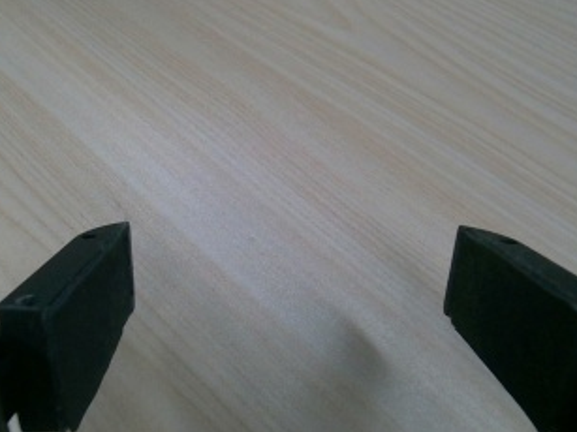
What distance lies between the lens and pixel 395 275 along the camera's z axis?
139 millimetres

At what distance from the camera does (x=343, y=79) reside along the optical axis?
7.07 inches

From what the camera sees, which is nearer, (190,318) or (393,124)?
(190,318)

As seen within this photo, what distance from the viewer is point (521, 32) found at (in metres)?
0.222

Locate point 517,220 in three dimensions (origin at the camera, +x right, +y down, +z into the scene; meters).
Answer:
(0.085, 0.002, 0.160)

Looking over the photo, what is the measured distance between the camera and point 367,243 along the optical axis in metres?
0.142

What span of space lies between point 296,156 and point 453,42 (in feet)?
0.373

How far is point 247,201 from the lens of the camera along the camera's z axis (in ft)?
0.462

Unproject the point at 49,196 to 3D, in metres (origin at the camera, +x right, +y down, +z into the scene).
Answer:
(-0.078, -0.006, 0.127)

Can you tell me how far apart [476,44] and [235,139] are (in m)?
0.138

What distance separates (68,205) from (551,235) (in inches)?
6.76

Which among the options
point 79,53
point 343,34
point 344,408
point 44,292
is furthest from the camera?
point 343,34

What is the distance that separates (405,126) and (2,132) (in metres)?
0.153

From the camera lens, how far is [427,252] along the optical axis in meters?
0.145

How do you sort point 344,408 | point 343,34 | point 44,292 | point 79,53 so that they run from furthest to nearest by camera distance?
1. point 343,34
2. point 79,53
3. point 344,408
4. point 44,292

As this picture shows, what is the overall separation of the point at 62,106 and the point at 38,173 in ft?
0.101

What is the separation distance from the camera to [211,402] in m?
0.109

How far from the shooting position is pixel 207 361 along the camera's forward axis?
114 mm

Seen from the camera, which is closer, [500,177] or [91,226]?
[91,226]

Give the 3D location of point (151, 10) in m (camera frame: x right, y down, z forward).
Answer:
(-0.062, -0.094, 0.179)

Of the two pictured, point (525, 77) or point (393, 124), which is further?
point (525, 77)

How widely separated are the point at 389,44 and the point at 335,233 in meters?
0.109

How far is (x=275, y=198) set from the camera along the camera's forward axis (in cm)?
14.4
